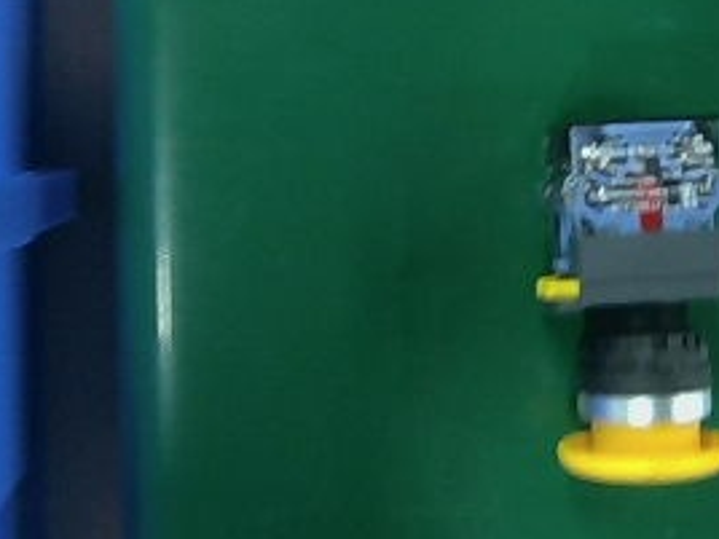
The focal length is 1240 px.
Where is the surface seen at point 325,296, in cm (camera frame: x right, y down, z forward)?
(-0.7, 0.6, 27.6)

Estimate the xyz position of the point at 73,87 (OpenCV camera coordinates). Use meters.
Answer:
(-0.077, -0.050, 0.342)

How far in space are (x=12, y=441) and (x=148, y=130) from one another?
9.5 cm

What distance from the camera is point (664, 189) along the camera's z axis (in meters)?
0.275

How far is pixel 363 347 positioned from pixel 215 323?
3.3cm

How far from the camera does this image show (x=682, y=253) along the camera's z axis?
275 millimetres

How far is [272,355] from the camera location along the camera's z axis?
277 mm

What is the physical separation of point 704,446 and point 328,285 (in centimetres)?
9.3

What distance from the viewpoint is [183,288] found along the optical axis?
10.81 inches

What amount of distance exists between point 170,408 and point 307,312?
0.120 ft

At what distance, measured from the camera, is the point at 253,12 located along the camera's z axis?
0.269 m

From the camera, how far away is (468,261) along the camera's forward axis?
27.7 cm

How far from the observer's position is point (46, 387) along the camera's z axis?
0.347 meters

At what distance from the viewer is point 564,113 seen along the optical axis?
0.904ft

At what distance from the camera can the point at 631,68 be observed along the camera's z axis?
0.275m

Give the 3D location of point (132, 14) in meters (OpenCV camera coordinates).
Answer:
(-0.049, -0.055, 0.270)

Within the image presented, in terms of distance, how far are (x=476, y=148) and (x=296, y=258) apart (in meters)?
0.047
